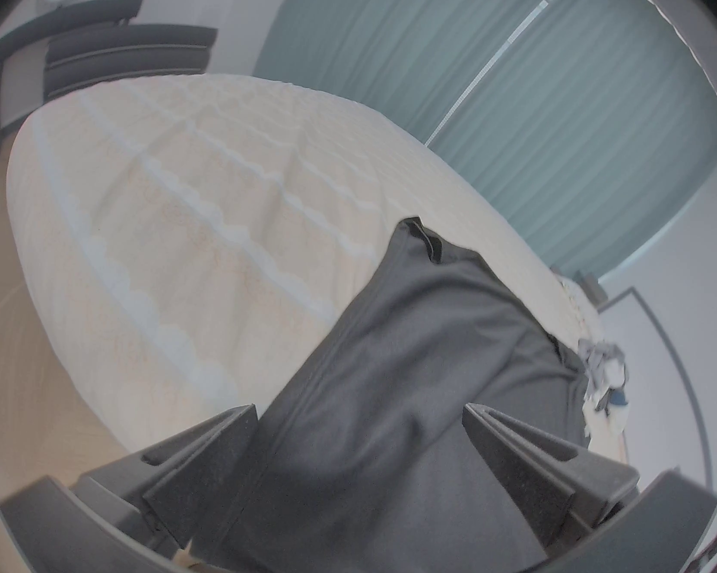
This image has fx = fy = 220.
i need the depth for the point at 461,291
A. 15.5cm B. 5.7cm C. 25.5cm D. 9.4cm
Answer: C
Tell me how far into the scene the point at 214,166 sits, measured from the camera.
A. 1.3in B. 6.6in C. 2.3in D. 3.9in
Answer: B
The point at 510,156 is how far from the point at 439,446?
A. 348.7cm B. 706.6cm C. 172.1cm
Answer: C
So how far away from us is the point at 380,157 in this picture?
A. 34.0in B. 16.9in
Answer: B
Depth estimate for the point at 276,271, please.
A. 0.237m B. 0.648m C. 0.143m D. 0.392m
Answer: C
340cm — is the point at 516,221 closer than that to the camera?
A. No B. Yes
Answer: B
